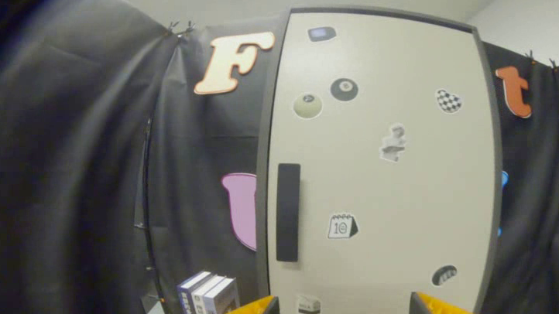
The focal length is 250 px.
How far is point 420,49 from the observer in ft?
1.15

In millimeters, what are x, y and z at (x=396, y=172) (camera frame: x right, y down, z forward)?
(161, 22, 324)

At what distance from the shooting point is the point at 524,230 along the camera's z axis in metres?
0.61

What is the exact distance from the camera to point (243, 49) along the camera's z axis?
925mm

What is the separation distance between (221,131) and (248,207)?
1.032 feet

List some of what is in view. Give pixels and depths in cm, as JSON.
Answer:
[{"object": "cabinet", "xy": [380, 190], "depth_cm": 32.5}, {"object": "dark vertical handle", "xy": [287, 212], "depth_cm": 32.2}]

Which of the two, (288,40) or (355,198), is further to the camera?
(288,40)

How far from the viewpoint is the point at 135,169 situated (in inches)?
34.21

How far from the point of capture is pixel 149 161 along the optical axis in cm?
90.9

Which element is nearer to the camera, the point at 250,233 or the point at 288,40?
the point at 288,40

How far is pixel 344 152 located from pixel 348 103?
85 millimetres

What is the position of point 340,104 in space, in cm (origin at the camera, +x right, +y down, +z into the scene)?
(8.3, -9.0, 35.5)

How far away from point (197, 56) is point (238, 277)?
1001 millimetres

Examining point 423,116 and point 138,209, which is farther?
point 138,209

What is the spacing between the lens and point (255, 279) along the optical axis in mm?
770

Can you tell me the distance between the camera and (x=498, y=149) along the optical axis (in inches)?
11.68

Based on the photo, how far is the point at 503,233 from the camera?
64.9 centimetres

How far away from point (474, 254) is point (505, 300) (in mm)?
906
